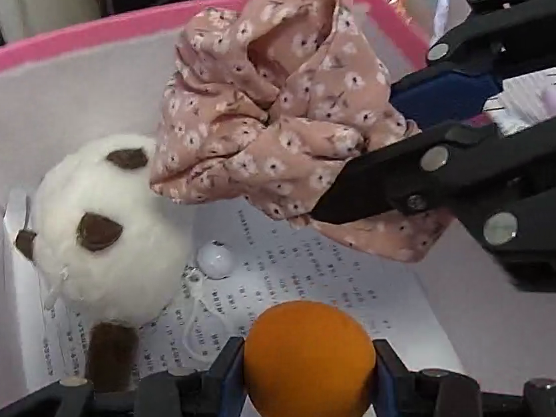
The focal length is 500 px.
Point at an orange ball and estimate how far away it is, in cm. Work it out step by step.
Position in the image: (306, 354)
Endpoints: (243, 360), (370, 379)
Apparent size = sqrt((370 - 243)**2 + (379 - 360)**2) = 128 px
True size ~ 3.5 cm
Distance from the camera = focal length * true size / apparent size = 500 * 3.5 / 128 = 13.7 cm
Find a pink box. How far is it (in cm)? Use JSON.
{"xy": [2, 114], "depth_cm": 18.6}
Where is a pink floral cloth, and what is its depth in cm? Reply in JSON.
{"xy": [276, 92], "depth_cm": 12.6}
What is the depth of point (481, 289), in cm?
19.3
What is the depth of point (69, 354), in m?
0.21
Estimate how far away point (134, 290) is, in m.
0.19
